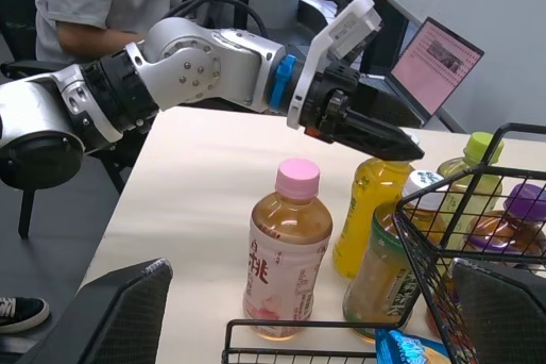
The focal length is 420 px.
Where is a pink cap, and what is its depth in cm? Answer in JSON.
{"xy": [297, 177], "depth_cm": 27.7}
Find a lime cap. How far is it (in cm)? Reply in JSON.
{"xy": [479, 139], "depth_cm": 34.5}
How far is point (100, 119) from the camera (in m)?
0.328
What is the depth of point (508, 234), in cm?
29.0
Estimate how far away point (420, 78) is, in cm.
104.5
